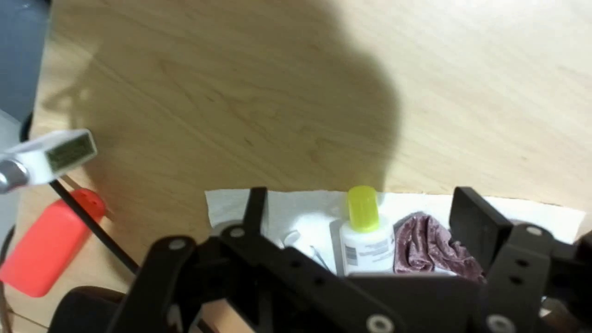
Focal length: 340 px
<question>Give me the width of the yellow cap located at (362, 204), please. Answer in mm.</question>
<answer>21mm</answer>
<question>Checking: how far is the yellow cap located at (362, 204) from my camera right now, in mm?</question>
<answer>247mm</answer>
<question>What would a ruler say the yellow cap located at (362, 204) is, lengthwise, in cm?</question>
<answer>3.4cm</answer>
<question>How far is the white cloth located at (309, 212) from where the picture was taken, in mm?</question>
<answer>277mm</answer>
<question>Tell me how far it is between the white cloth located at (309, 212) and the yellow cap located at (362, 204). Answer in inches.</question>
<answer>1.9in</answer>
